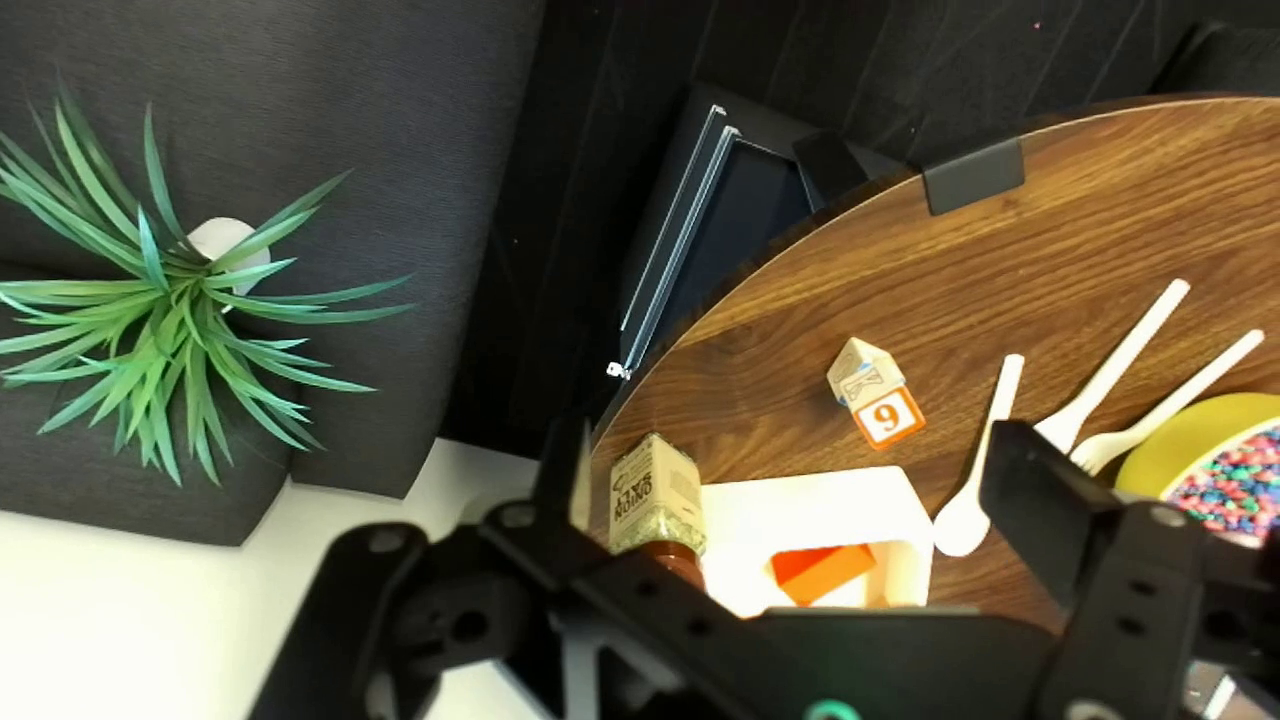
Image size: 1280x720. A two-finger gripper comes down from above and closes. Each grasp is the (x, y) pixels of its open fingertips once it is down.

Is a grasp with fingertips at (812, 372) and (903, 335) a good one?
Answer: No

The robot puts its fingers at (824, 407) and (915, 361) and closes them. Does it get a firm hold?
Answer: Yes

